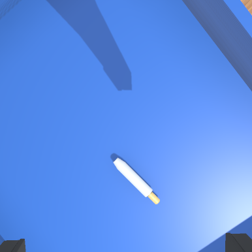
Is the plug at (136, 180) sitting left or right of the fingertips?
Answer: right
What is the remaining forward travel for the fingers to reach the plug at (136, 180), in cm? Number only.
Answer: 11.5
